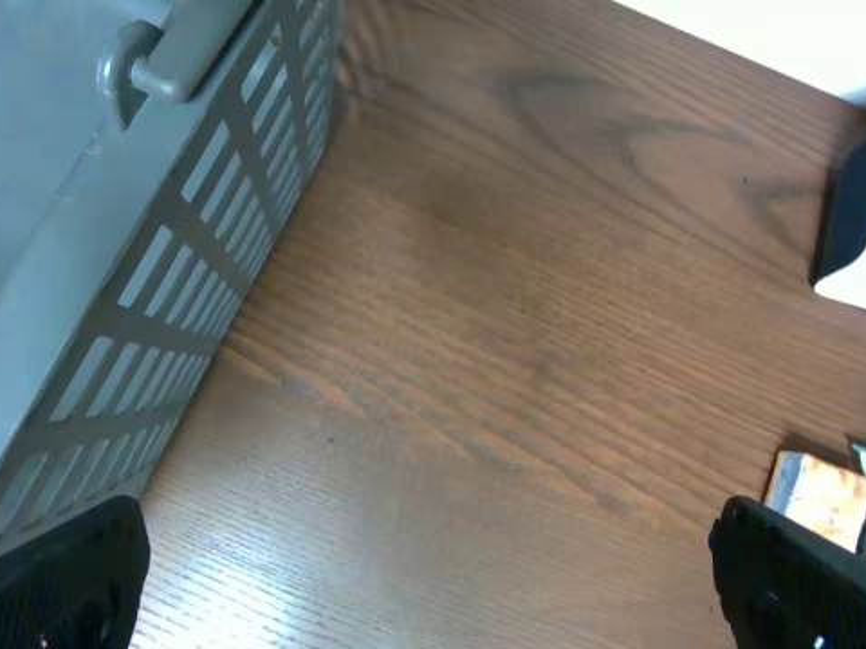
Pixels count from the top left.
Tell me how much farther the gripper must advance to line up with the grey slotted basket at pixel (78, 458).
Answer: 8.5 centimeters from the fingertips.
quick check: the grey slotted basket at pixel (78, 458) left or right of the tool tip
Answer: Pretty sure it's left.
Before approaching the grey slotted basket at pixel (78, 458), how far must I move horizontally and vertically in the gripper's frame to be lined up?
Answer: You'd move 11.6 centimeters left and 5.4 centimeters down.
